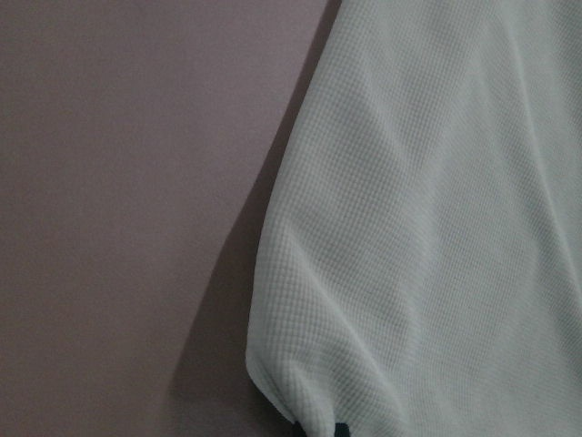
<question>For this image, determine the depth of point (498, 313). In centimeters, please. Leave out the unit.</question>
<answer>22.3</answer>
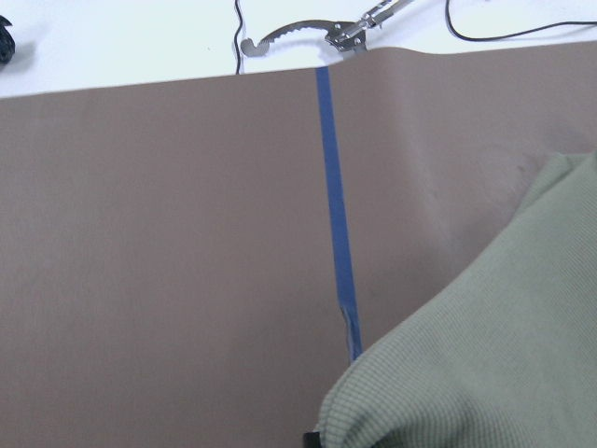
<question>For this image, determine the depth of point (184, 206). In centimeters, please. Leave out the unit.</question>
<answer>28.9</answer>
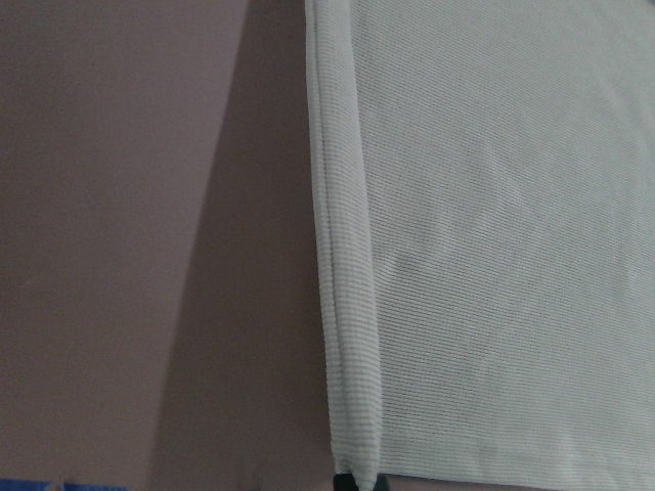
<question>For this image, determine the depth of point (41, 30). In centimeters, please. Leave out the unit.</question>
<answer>19.0</answer>
